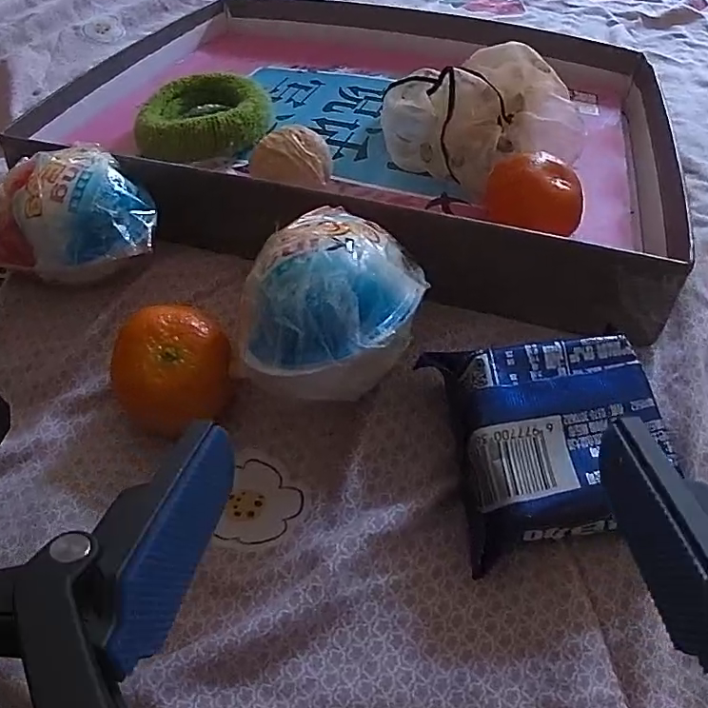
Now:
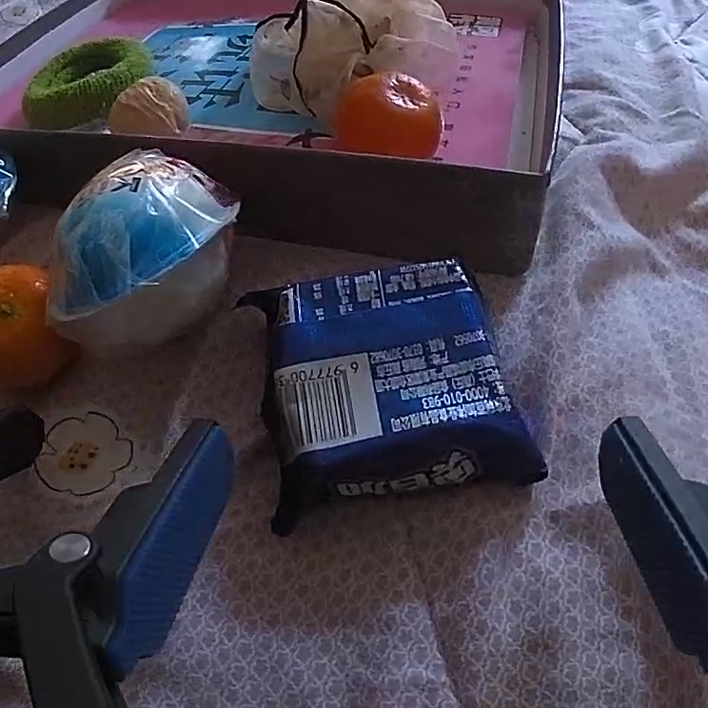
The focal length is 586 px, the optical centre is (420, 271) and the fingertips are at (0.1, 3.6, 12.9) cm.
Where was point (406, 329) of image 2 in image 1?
[590, 395]
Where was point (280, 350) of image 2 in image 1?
[477, 410]
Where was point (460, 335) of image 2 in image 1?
[634, 401]
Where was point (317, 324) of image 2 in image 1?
[512, 388]
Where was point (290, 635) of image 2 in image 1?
[483, 668]
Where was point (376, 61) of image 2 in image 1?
[515, 136]
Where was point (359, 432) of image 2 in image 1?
[558, 485]
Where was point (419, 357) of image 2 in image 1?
[603, 420]
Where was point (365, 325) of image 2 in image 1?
[555, 391]
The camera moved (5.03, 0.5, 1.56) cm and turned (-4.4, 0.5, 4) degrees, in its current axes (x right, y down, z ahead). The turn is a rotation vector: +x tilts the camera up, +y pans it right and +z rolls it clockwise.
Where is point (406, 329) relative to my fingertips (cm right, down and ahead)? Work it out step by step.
Same point in image 1: (590, 395)
Lens distortion: small
With the camera's turn undone = (590, 395) rotated by (4.4, -0.5, -4) degrees = (589, 337)
Disparity in x = 589 - 406 = 183 px
Pixels from centre = 589 - 420 = 169 px
Depth = (focal length * move right - pixels from centre * move ahead) / disparity = (586 * 5.03 - 169 * 1.56) / 183 = (2947.58 - 263.64) / 183 = 2683.94 / 183 = 14.7 cm
Right of the camera = (x - centre x) * depth / focal length = (406 - 420) * 14.7 / 586 = -0.4 cm
Down from the camera = (y - centre y) * depth / focal length = (329 - 271) * 14.7 / 586 = 1.5 cm
Offset = (right, down, depth) - fingertips = (-0.4, 1.5, 14.7) - (0.1, 3.6, 12.9) = (-0.5, -2.1, 1.8) cm
Between the fingers? no
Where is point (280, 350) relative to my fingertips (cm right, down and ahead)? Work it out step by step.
Same point in image 1: (477, 410)
Lens distortion: small
With the camera's turn undone = (477, 410) rotated by (4.4, -0.5, -4) degrees = (479, 359)
Disparity in x = 479 - 280 = 199 px
Pixels from centre = 479 - 420 = 59 px
Depth = (focal length * move right - pixels from centre * move ahead) / disparity = (586 * 5.03 - 59 * 1.56) / 199 = (2947.58 - 92.04) / 199 = 2855.54 / 199 = 14.3 cm
Right of the camera = (x - centre x) * depth / focal length = (280 - 420) * 14.3 / 586 = -3.4 cm
Down from the camera = (y - centre y) * depth / focal length = (350 - 271) * 14.3 / 586 = 1.9 cm
Offset = (right, down, depth) - fingertips = (-3.4, 1.9, 14.3) - (0.1, 3.6, 12.9) = (-3.5, -1.7, 1.4) cm
Between the fingers? no
